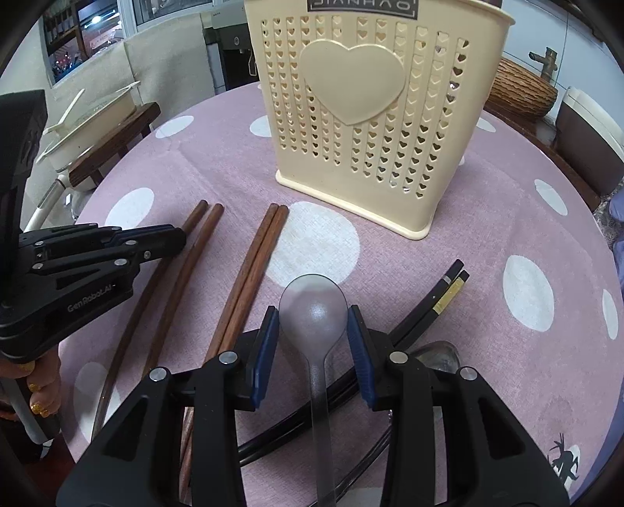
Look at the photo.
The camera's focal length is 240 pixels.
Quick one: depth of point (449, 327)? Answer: Approximately 0.123 meters.
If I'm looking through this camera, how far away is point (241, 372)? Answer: It's roughly 0.071 meters from the lens.
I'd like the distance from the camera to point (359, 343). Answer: Point (359, 343) sits about 0.087 meters away.
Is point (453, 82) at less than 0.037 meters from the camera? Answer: No.
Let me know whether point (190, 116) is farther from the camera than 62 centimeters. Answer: No.
